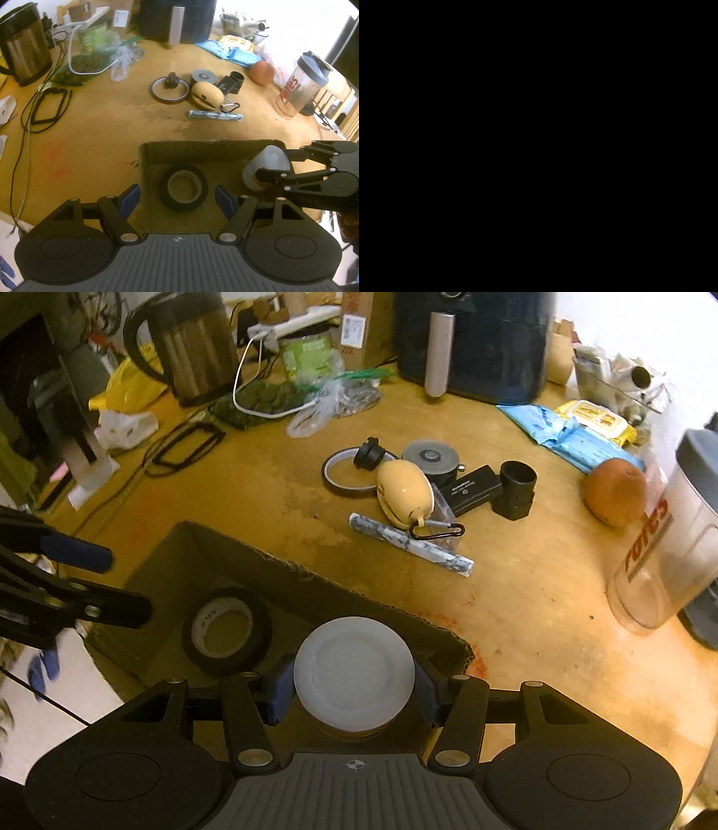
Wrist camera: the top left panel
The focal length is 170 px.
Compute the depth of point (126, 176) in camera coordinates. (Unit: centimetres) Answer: It's roughly 26 cm from the lens.
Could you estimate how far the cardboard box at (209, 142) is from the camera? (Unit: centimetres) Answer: 23 cm, roughly.
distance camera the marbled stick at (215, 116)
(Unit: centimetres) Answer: I'd say 33 cm.
